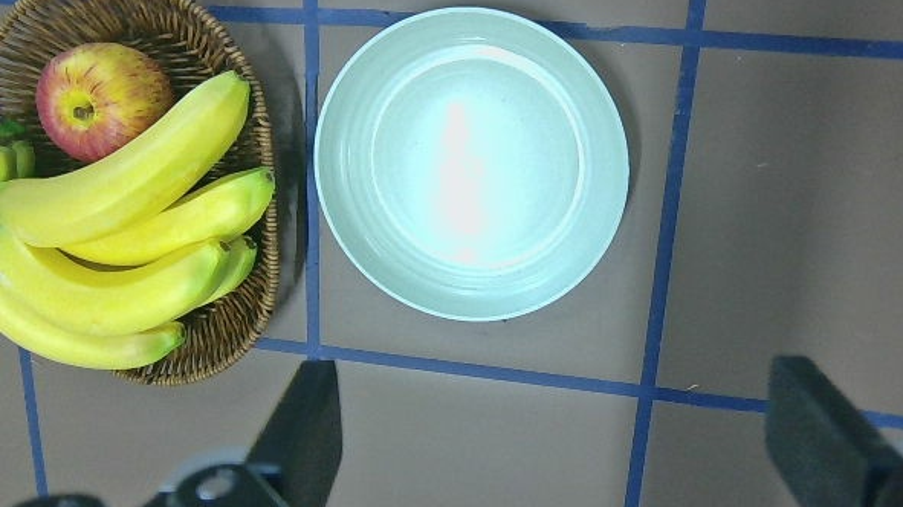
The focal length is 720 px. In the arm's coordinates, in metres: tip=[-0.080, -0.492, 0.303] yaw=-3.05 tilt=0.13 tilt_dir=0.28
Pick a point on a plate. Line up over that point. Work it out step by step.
Plate: at (469, 148)
Where the gripper would land: (592, 155)
Gap right in the image: about -0.077 m
Gap up in the image: about 0.003 m
Image right, in the arm's axes = (cos(yaw), sin(yaw)) = (cos(-3.05), sin(-3.05)) = (-0.996, -0.091)
Image up, in the arm's axes = (-sin(yaw), cos(yaw)) = (0.091, -0.996)
Move = gap right * image right + gap up * image up = -0.077 * (-0.996, -0.091) + 0.003 * (0.091, -0.996) = (0.077, 0.004) m
New position = tip + move = (-0.080, -0.492) + (0.077, 0.004) = (-0.003, -0.488) m
Distance to move = sqrt(0.077^2 + 0.004^2) = 0.077 m
Lined up to begin with (within 0.02 m)? 0.077 >= 0.02, so no
